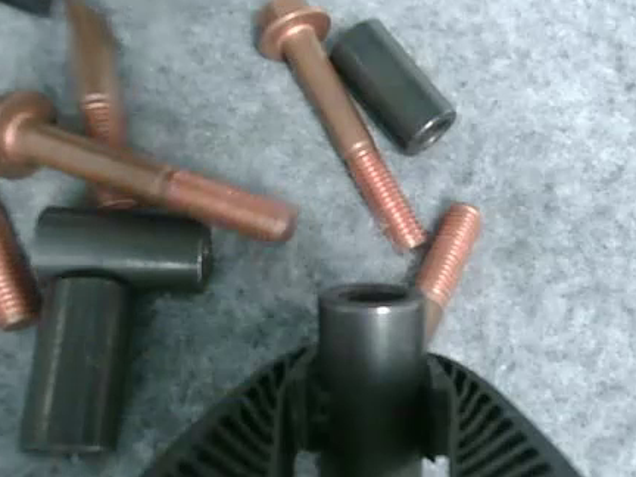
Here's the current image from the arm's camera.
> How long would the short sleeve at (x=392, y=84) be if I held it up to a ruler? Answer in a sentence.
Based on the photo, the length of the short sleeve at (x=392, y=84) is estimated at 3.7cm.
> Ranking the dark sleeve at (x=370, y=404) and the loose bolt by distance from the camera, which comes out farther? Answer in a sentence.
Of the pair the dark sleeve at (x=370, y=404) and the loose bolt, the one farther out is the loose bolt.
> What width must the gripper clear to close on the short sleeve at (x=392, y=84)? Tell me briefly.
The width of the short sleeve at (x=392, y=84) is 1.8cm.
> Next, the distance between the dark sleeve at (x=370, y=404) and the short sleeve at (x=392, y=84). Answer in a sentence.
The real-world distance between the dark sleeve at (x=370, y=404) and the short sleeve at (x=392, y=84) is approximately 8.6cm.
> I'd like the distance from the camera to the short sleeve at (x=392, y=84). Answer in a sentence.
The estimated depth of the short sleeve at (x=392, y=84) from the camera is 16.6cm.
